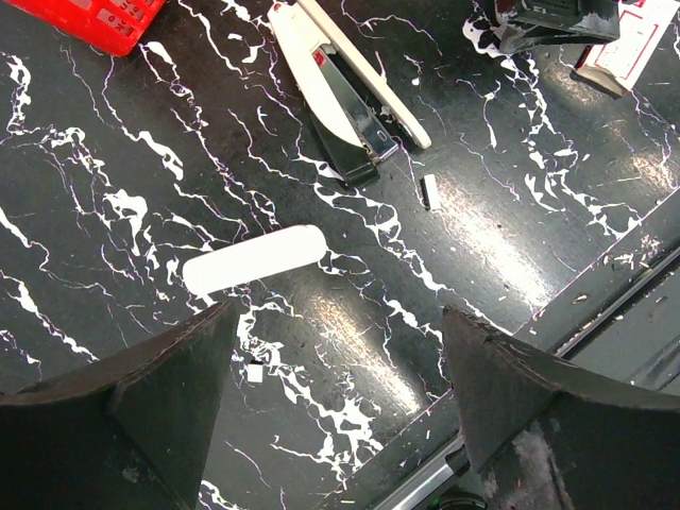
distance from camera to the spot at pixel (37, 31)? Write numbers in words. three hundred forty-six millimetres
Measure the straight-line distance from the opened stapler at (332, 85) to the spot at pixel (387, 393). Write numbers in words. two hundred forty-two millimetres
Tell me: the spot at pixel (28, 180) or the opened stapler at (332, 85), which is nearer the camera? the opened stapler at (332, 85)
the depth at the spot at pixel (474, 233)? Write numbers in words. three hundred twenty-three millimetres
How far back from the lens is the spot at pixel (43, 292)? Write numbers in words. three hundred fifty-six millimetres
Give me the range from the camera to the spot at pixel (514, 54). Write numbers in words. three hundred fourteen millimetres
I want to know how far the spot at pixel (50, 32) is from the spot at pixel (474, 233). Write numbers in words. three hundred eighty-nine millimetres
Camera-to-spot at pixel (387, 393) range? Write numbers in words. three hundred thirty-five millimetres
